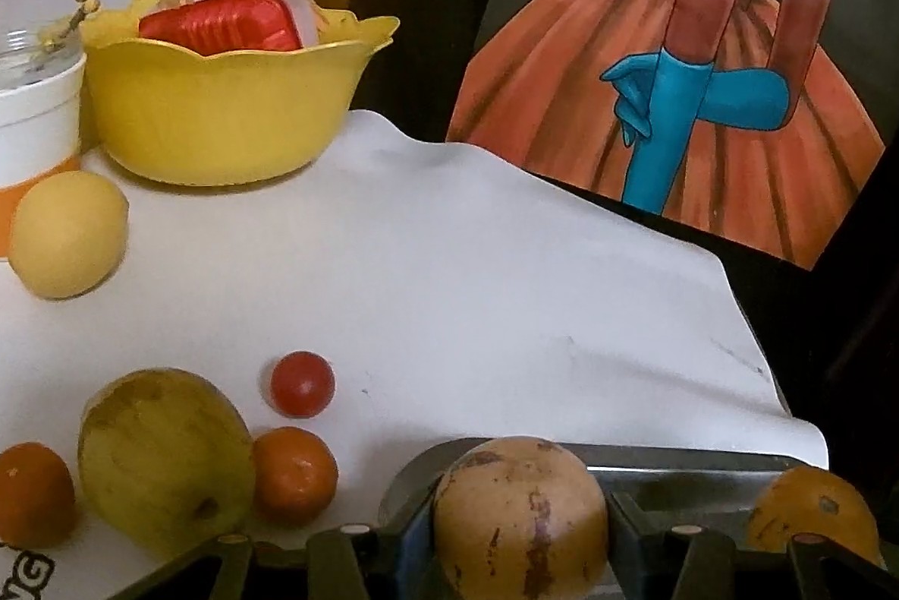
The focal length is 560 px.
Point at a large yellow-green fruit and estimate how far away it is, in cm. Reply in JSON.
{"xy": [163, 446], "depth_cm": 11.4}
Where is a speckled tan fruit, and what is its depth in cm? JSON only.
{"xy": [521, 515], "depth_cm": 12.5}
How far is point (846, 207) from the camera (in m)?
0.731
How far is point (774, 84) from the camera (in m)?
0.611
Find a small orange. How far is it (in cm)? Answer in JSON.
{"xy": [293, 464], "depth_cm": 15.6}
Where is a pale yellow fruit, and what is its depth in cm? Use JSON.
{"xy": [70, 224], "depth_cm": 17.2}
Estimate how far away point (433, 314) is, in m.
0.272
